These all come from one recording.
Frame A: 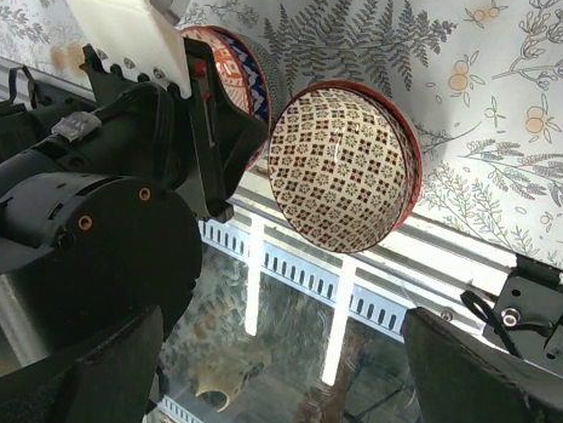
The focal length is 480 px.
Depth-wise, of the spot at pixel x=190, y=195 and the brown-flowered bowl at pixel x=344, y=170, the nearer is the spot at pixel x=190, y=195.
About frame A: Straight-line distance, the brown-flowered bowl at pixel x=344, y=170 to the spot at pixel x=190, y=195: 0.106 meters.
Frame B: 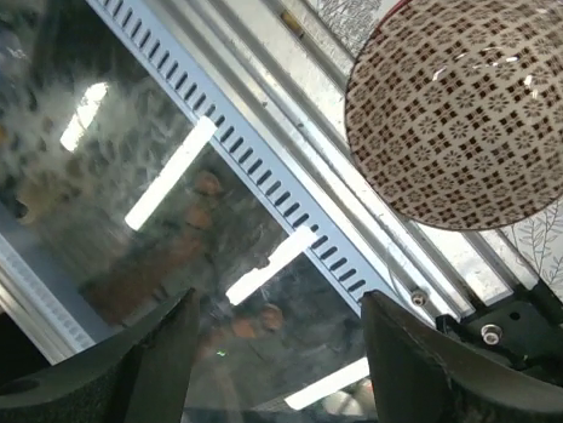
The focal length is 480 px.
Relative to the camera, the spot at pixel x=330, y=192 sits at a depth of 0.351 meters.
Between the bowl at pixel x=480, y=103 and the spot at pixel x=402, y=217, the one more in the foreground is the bowl at pixel x=480, y=103.
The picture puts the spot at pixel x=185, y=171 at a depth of 0.406 meters.
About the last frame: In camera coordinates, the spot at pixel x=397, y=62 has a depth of 0.227 meters.
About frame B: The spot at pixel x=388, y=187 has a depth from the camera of 0.247 meters.
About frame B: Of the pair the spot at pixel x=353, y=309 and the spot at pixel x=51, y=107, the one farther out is the spot at pixel x=51, y=107.
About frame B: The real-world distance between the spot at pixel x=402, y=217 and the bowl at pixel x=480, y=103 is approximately 0.132 meters.
